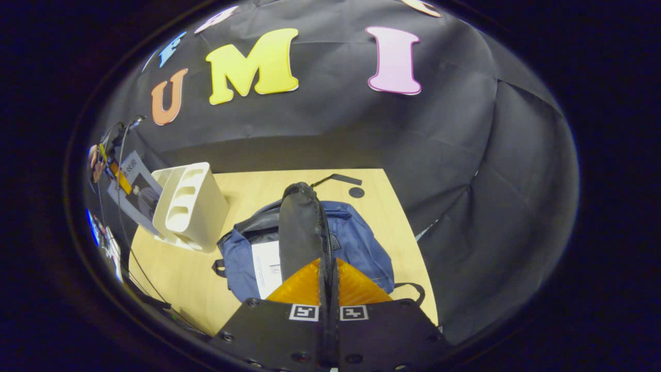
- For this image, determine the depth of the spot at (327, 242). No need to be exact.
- The camera is 146 millimeters from the spot at (327, 242).
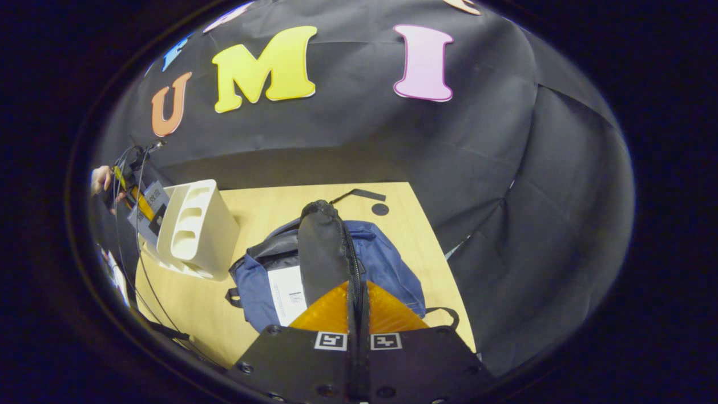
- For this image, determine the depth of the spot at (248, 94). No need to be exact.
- The camera is 417 millimeters from the spot at (248, 94).
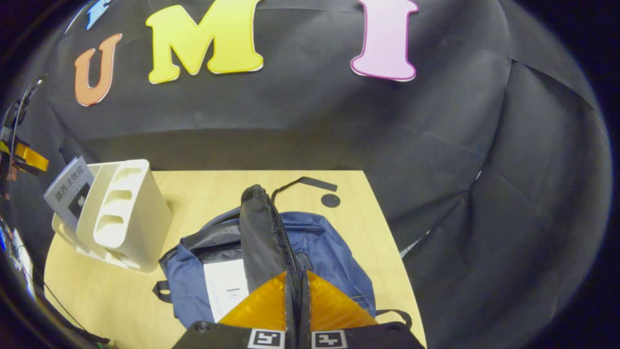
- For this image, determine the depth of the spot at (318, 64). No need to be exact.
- The camera is 466 millimeters from the spot at (318, 64).
